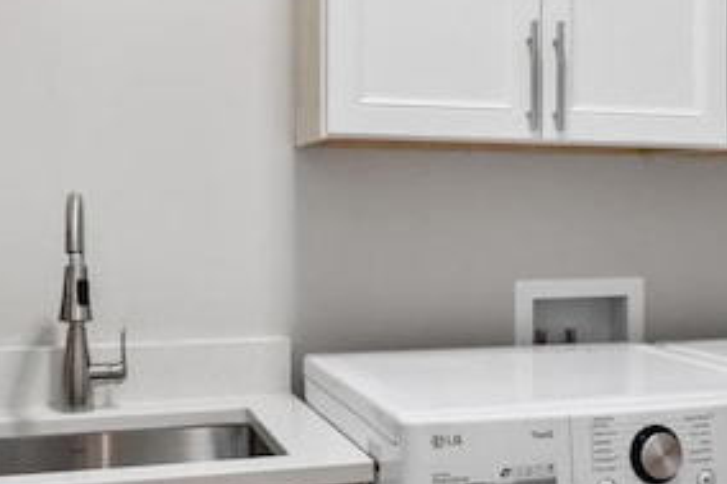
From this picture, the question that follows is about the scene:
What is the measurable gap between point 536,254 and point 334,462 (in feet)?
2.68

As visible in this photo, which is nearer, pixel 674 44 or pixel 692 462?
pixel 692 462

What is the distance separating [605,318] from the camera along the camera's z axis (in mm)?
2231

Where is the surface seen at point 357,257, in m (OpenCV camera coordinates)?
(-0.01, 0.03, 2.10)

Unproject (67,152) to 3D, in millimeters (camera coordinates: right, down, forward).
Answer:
(-495, -153, 1979)

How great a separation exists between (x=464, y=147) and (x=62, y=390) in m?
0.79

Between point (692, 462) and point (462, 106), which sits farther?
point (462, 106)

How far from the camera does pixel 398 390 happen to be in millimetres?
1622

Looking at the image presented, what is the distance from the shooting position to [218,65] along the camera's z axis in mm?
2028

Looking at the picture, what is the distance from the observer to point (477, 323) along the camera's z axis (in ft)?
7.08

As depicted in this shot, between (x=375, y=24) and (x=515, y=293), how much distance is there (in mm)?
659

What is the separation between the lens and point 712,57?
1.88m

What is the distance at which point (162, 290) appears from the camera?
79.5 inches

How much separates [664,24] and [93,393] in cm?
115

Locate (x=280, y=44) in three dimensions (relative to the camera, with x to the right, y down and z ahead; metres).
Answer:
(-0.15, -0.36, 2.05)

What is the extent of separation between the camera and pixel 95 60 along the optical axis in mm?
1984

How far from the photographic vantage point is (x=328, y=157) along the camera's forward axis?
2.08m

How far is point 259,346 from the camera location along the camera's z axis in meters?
2.03

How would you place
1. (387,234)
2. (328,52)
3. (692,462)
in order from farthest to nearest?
(387,234), (328,52), (692,462)

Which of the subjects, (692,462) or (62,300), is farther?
(62,300)

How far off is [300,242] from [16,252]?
475mm

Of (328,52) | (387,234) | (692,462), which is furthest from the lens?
(387,234)

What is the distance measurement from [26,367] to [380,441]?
0.73 metres
